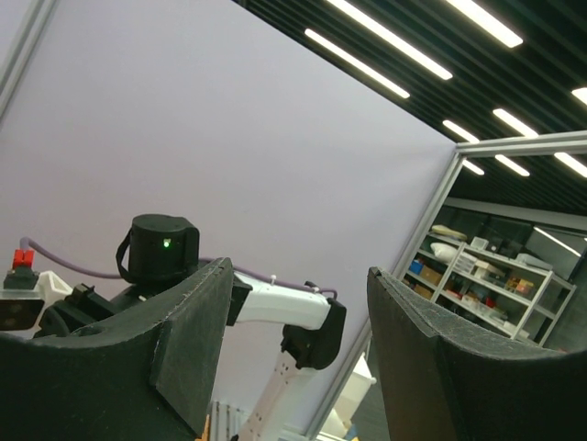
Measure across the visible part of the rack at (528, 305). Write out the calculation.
Actual size ≈ 86.0 cm
Opposite edges: (475, 315), (502, 257)
Size in pixels = √((502 - 475)² + (315 - 257)²) = 64 px
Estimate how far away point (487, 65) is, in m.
2.625
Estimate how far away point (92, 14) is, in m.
0.767
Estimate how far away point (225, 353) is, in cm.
95.6
